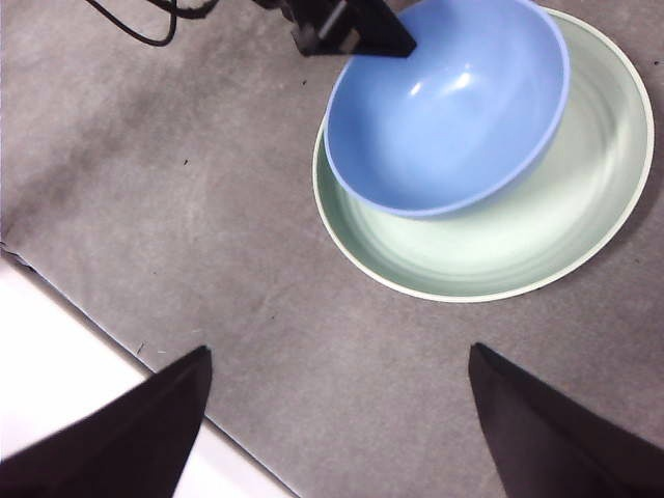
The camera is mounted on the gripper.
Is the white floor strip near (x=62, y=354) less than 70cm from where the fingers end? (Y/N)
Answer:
Y
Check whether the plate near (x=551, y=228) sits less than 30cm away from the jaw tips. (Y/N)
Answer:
Y
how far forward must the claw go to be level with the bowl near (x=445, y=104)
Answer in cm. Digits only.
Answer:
22
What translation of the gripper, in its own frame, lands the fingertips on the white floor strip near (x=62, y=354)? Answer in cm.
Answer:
left by 23 / down by 15 / forward by 22
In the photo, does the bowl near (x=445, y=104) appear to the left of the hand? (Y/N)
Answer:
N
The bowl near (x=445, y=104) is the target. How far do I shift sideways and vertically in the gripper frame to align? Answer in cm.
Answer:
right by 7 / up by 5
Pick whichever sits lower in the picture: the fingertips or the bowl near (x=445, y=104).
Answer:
the fingertips
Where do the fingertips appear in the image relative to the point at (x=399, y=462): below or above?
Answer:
above
